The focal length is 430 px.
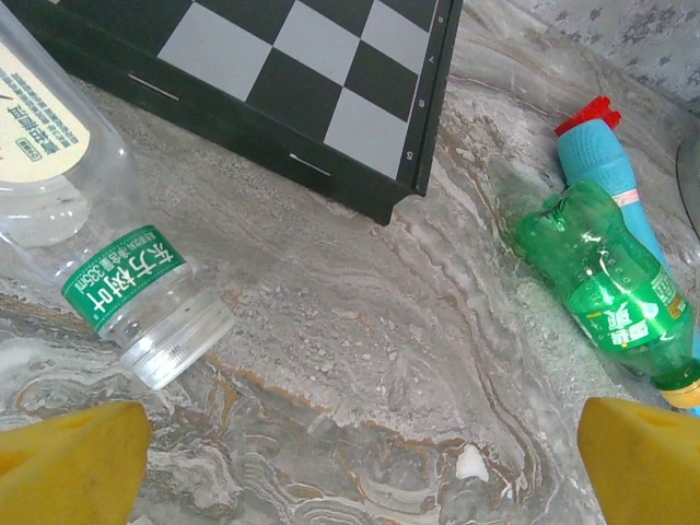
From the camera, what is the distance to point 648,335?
0.833 feet

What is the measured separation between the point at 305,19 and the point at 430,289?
16.4 cm

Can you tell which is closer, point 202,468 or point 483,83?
point 202,468

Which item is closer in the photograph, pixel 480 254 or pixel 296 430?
pixel 296 430

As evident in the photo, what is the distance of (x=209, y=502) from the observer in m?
0.171

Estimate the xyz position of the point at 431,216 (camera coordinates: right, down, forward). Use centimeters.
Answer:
(4.9, -3.0, 27.4)

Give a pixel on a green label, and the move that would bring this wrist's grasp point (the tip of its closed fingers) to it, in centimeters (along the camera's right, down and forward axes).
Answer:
[104, 257], offset (-8.4, -3.7, 4.7)

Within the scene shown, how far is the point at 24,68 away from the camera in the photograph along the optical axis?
0.449ft

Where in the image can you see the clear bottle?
(109, 235)

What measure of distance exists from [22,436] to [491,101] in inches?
13.99

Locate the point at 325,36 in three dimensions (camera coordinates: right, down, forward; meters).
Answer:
(-0.016, -0.121, 0.228)

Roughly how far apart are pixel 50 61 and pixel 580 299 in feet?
0.956

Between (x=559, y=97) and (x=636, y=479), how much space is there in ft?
1.292

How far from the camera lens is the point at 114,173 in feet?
0.465

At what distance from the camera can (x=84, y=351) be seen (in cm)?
17.0

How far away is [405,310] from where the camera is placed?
24.2cm

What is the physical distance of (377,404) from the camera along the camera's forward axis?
0.710 feet

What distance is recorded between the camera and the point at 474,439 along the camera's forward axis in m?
0.234

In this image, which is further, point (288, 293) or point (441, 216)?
point (441, 216)
